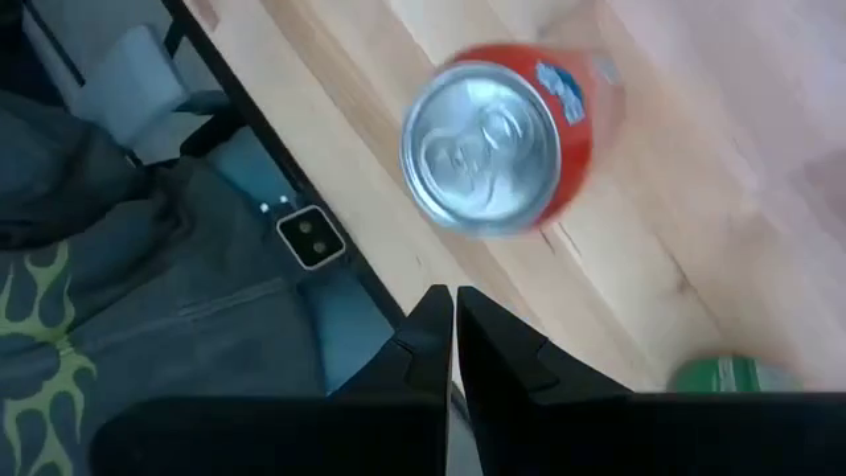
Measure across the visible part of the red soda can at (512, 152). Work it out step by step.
Actual size ≈ 5.7 cm
Edges: (512, 42), (512, 233)
Size in the image = 233 − 42 = 191 px
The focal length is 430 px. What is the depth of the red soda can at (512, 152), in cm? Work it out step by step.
Depth = focal length × actual size ÷ size in the image = 430 × 5.7 ÷ 191 = 12.8 cm
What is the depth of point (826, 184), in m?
0.183
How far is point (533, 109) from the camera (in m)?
0.118
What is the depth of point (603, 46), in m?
0.208
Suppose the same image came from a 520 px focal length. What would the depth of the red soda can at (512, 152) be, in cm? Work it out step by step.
Depth = focal length × actual size ÷ size in the image = 520 × 5.7 ÷ 191 = 15.5 cm
